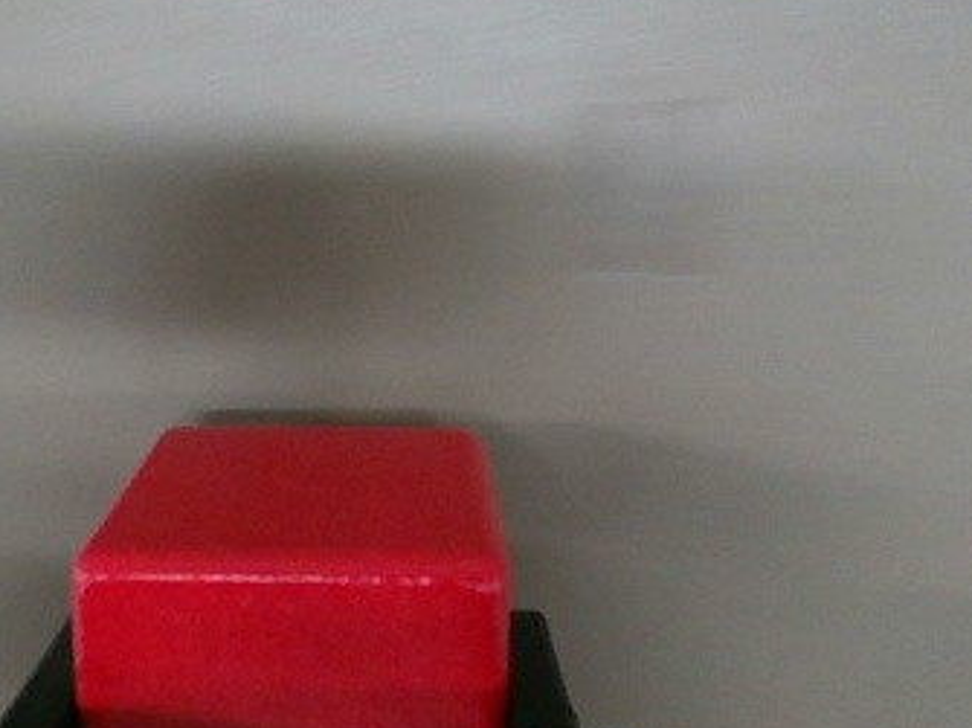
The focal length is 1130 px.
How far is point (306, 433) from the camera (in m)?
0.168
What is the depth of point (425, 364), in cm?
17.8
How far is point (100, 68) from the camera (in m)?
0.171
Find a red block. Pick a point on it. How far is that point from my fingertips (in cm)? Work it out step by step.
Where the fingertips would meet: pixel (304, 672), depth ~ 16.4 cm
Red block: pixel (291, 590), depth ~ 12.4 cm
Forward = object depth - fingertip depth = 12.4 - 16.4 = -4.0 cm
Right of the fingertips ~ 0.1 cm
Down from the fingertips ~ -2.4 cm
Straight-line distance = sqrt(forward**2 + right**2 + down**2) = sqrt((-4.0)**2 + 0.1**2 + (-2.4)**2) = 4.7 cm
